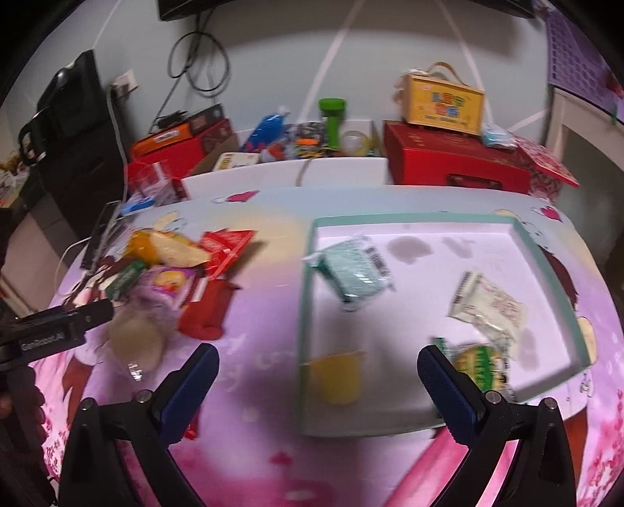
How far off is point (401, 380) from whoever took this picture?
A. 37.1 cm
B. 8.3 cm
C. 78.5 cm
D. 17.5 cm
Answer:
D
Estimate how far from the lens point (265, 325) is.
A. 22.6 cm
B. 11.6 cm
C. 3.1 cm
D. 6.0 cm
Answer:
A
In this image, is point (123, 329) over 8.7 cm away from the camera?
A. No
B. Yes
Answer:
B
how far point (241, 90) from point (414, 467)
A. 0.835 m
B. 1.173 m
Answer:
A
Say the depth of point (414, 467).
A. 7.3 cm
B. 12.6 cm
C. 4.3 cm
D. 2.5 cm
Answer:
B
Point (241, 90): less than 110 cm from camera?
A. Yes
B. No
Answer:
A
